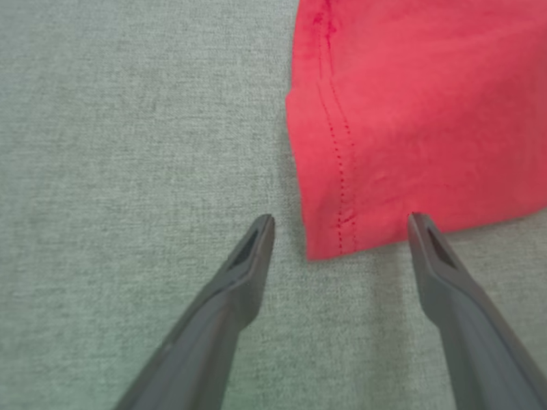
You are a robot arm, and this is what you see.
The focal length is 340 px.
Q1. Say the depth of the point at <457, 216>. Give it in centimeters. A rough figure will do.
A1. 12

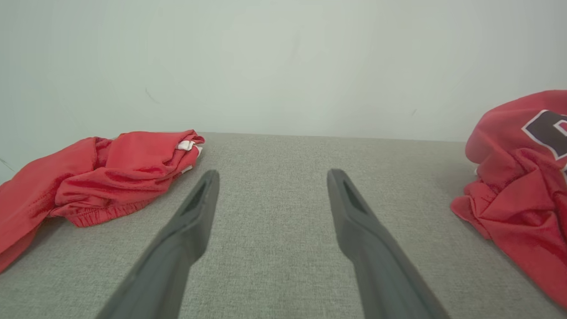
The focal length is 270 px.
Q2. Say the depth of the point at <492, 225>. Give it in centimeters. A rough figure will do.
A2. 24

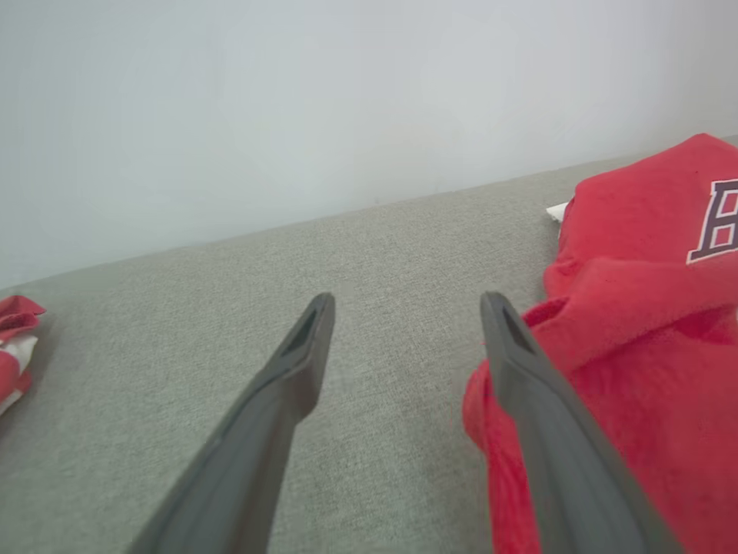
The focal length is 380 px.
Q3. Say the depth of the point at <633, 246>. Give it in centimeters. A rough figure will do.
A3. 21

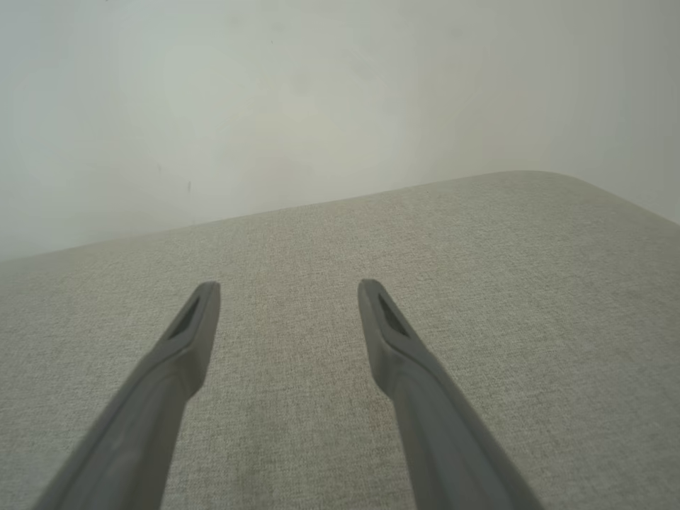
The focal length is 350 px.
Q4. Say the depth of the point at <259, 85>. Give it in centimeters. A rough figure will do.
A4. 48

